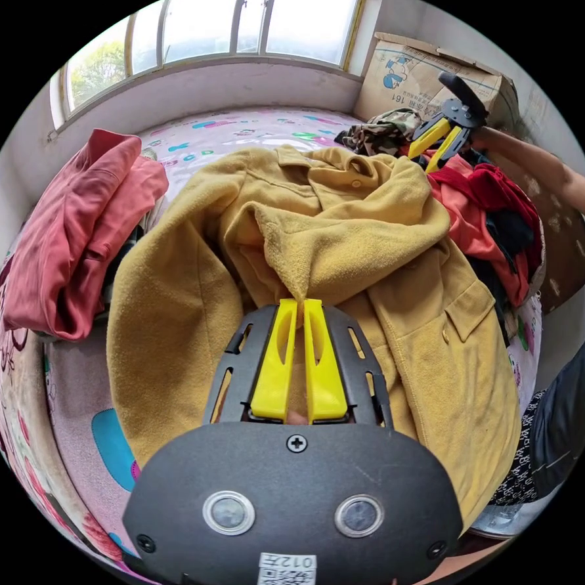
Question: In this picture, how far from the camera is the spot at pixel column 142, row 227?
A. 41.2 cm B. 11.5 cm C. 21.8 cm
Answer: C.

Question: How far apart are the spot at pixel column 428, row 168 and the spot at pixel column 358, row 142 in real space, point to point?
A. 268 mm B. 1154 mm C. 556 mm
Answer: A.

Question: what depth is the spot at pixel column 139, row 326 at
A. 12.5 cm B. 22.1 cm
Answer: A.

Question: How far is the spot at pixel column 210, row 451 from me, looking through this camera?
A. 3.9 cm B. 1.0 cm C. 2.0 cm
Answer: A.

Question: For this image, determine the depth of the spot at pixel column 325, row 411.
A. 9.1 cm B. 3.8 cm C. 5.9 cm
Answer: C.

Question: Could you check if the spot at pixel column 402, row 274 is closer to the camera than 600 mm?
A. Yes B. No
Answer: A.

